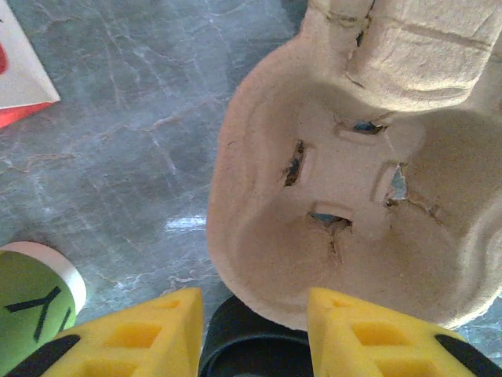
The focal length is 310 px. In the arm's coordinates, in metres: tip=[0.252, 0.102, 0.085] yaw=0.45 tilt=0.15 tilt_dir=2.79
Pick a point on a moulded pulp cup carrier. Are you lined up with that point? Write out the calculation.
Moulded pulp cup carrier: at (344, 196)
Spot straight below the gripper: (261, 259)
Gap right in the image ~ 0.036 m
Gap up in the image ~ 0.012 m
Image right, in the arm's axes = (cos(yaw), sin(yaw)) = (cos(0.45), sin(0.45)) = (0.900, 0.435)
Image up, in the arm's axes = (-sin(yaw), cos(yaw)) = (-0.435, 0.900)
Move = gap right * image right + gap up * image up = 0.036 * (0.900, 0.435) + 0.012 * (-0.435, 0.900) = (0.027, 0.026) m
Target = tip + move = (0.252, 0.102) + (0.027, 0.026) = (0.279, 0.128) m
Length of the move = sqrt(0.027**2 + 0.026**2) = 0.037 m
Lined up (within 0.02 m)? 0.037 >= 0.02, so no
